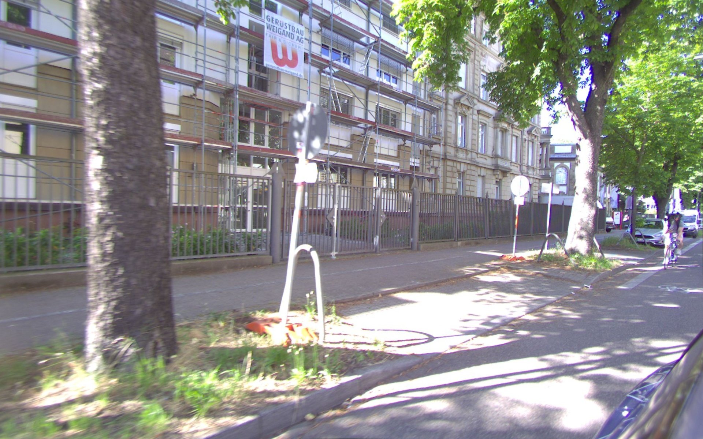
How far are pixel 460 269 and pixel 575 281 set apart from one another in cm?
259

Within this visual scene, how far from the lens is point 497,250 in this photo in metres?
12.8

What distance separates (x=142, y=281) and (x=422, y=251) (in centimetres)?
799

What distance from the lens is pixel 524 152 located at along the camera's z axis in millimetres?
32181

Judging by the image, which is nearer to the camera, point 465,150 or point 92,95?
point 92,95

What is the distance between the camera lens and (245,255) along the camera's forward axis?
8146 millimetres

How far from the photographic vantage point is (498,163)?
28363 mm

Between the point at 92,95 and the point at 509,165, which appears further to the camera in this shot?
the point at 509,165

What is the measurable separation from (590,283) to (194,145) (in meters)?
12.2

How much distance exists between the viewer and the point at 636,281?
849 cm

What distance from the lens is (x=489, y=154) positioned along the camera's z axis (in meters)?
27.8

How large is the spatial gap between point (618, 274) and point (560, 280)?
8.50 feet

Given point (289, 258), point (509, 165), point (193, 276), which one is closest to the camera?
point (193, 276)

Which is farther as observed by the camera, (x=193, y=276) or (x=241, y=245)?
(x=241, y=245)

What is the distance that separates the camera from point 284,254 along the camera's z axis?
873cm

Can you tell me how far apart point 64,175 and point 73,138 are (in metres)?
1.07

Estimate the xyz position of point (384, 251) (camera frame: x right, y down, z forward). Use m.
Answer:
(1.16, 1.08, 11.23)

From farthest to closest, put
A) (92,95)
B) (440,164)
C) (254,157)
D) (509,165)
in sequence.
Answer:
(509,165)
(440,164)
(254,157)
(92,95)

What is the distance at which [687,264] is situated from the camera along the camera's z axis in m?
11.7

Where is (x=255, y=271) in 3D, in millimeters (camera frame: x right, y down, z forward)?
(-1811, 1079, 7244)

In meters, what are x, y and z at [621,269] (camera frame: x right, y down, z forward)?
(7.88, 1.51, 10.44)

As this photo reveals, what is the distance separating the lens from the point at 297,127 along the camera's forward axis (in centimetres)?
412

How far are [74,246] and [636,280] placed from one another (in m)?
13.9
